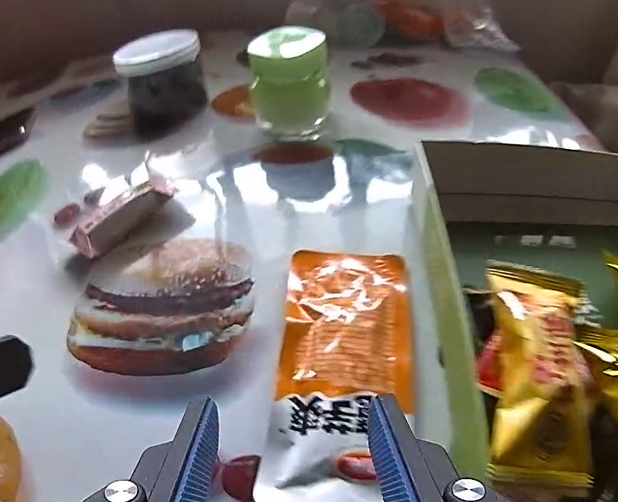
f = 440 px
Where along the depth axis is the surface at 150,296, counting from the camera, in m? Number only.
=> 0.201
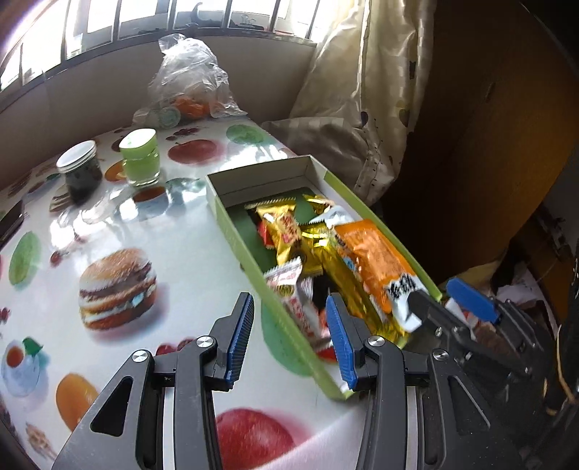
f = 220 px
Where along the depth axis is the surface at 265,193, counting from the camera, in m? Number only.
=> 0.269
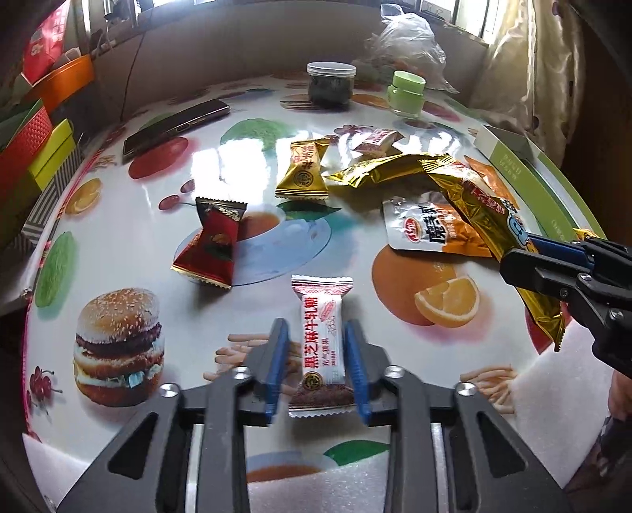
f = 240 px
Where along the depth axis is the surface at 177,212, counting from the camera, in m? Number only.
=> 0.172
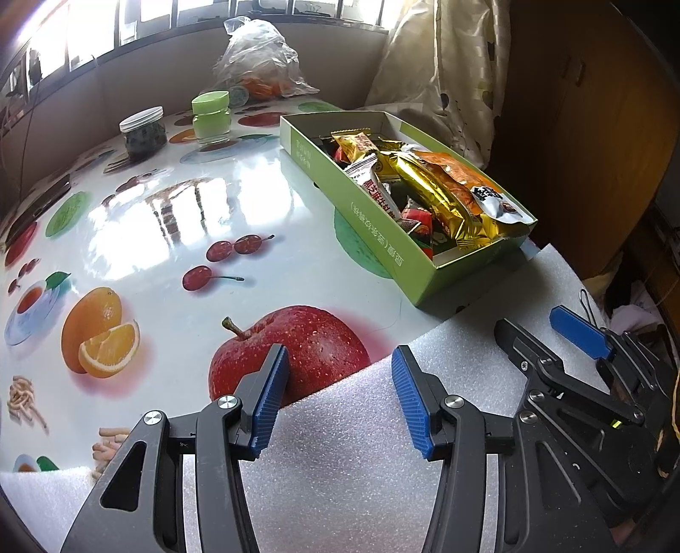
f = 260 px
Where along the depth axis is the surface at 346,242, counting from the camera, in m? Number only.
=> 0.180
